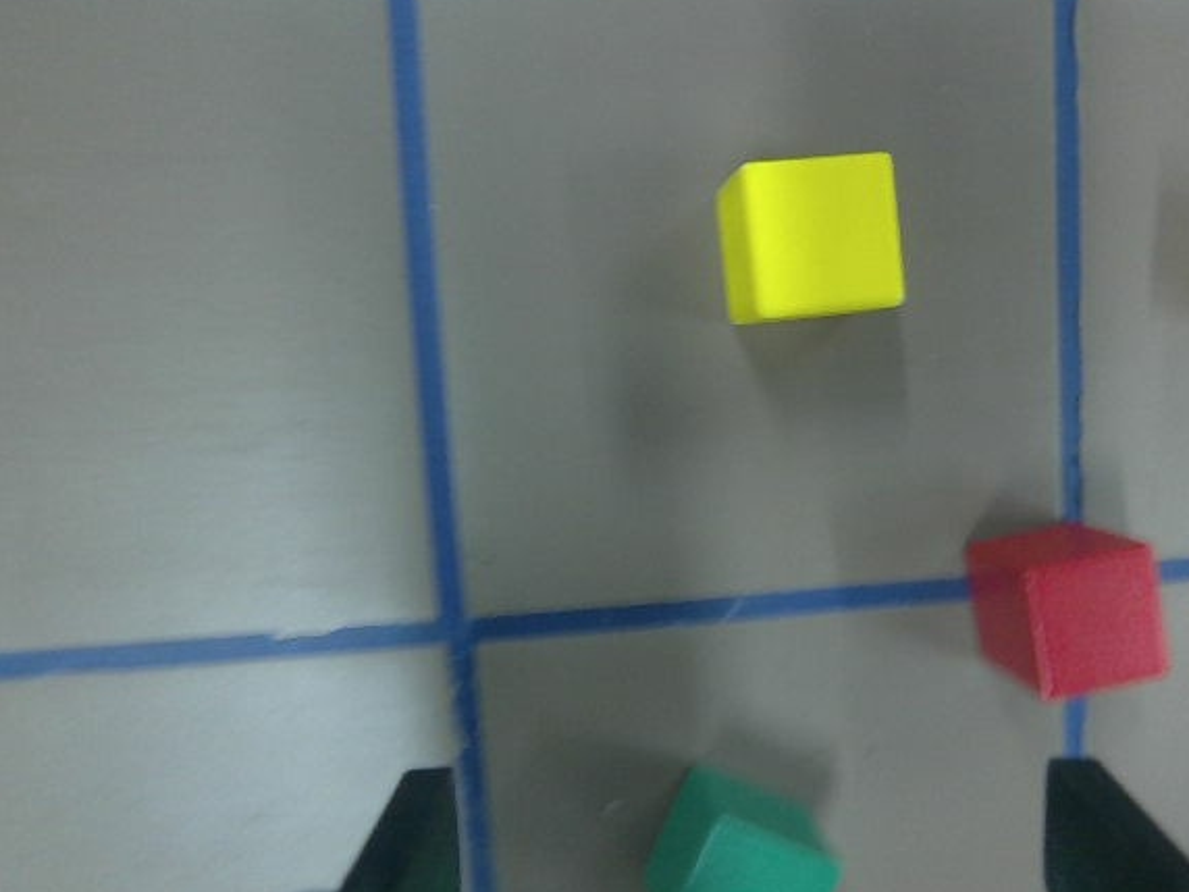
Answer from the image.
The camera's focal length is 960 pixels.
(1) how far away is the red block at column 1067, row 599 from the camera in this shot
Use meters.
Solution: 0.359 meters
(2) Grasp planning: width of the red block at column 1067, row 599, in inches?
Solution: 2.7 inches
